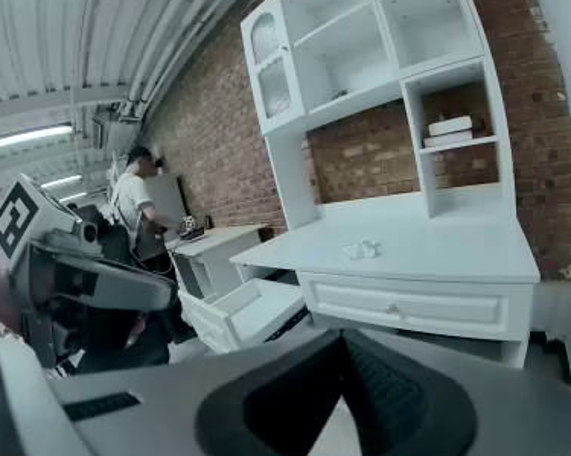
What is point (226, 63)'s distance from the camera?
1.67m

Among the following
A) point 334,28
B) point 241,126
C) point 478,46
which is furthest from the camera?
point 241,126

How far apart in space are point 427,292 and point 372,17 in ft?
3.28

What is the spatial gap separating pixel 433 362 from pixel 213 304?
3.057 feet

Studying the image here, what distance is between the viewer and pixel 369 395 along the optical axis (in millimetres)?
80

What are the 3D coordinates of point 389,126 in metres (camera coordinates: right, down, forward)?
(0.477, -0.488, 0.955)

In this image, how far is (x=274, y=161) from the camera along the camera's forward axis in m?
1.17

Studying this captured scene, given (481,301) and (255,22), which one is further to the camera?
(255,22)

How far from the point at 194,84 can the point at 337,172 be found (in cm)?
188.4

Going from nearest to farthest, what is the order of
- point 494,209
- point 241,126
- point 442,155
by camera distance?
1. point 494,209
2. point 442,155
3. point 241,126

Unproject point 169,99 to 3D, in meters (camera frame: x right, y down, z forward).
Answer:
(-1.504, -1.548, 2.607)

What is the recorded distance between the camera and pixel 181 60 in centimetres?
211.2

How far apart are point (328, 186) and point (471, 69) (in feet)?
3.11

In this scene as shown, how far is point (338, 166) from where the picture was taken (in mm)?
1230

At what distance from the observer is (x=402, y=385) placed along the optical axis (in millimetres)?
61

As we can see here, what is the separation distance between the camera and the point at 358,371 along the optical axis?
9.0cm

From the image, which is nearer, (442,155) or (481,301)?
(481,301)

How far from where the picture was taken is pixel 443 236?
1.775 feet

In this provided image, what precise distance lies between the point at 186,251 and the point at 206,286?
356 mm

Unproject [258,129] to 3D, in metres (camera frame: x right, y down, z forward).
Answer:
(-0.218, -0.707, 1.619)

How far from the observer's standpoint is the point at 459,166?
77.8 cm

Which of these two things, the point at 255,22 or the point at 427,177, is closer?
the point at 427,177

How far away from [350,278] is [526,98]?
978 millimetres
